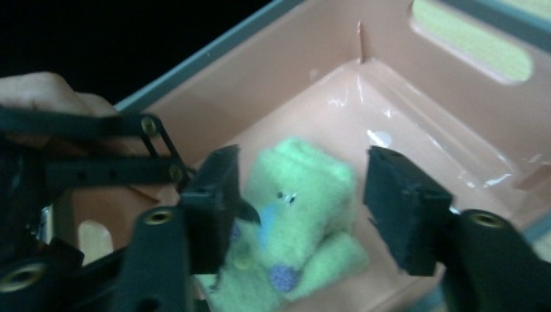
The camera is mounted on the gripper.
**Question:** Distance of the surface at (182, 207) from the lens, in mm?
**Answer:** 71

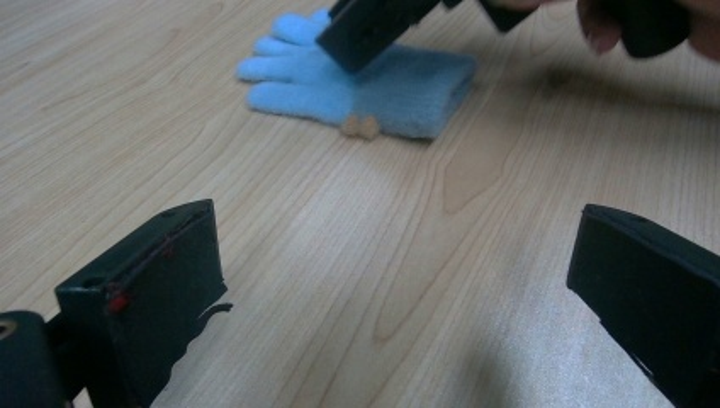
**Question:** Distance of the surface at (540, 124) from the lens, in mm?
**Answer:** 179

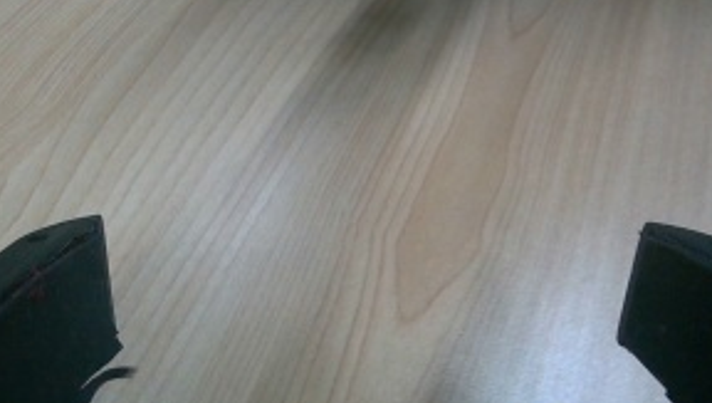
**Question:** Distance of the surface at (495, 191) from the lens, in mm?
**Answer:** 172

